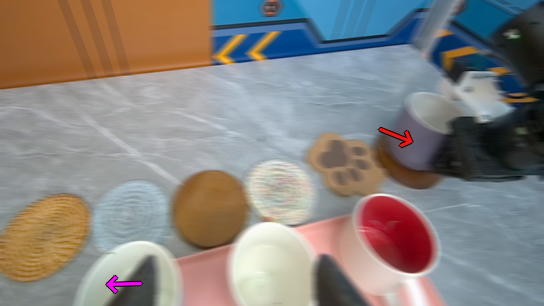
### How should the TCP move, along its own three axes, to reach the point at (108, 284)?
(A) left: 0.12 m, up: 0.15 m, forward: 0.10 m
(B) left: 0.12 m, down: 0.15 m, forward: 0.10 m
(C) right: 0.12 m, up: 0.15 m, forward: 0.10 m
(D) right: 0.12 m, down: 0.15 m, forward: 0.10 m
(B) left: 0.12 m, down: 0.15 m, forward: 0.10 m

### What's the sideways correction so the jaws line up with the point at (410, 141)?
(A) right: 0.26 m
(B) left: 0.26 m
(A) right: 0.26 m

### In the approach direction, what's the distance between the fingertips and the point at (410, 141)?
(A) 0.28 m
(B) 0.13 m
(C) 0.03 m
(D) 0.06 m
(A) 0.28 m

